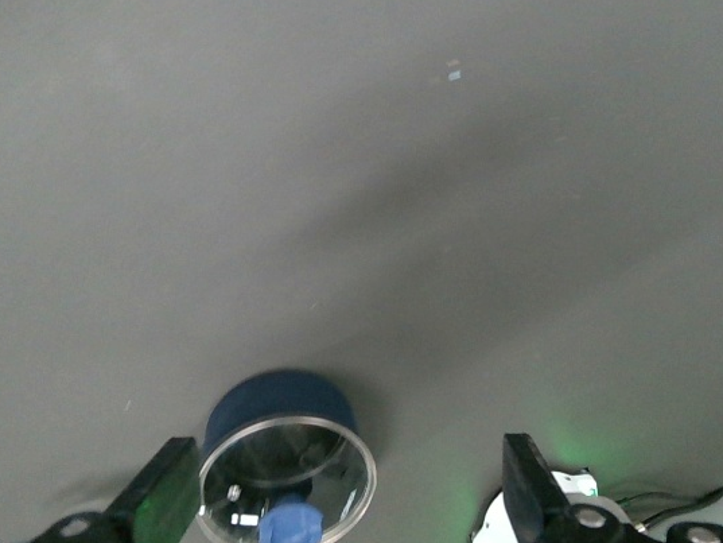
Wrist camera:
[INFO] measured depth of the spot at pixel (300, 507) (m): 0.462
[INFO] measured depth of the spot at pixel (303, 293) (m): 0.517
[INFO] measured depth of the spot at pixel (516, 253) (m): 0.543
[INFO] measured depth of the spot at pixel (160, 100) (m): 0.427
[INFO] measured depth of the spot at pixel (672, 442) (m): 0.710
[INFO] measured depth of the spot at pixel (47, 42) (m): 0.398
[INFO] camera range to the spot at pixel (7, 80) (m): 0.403
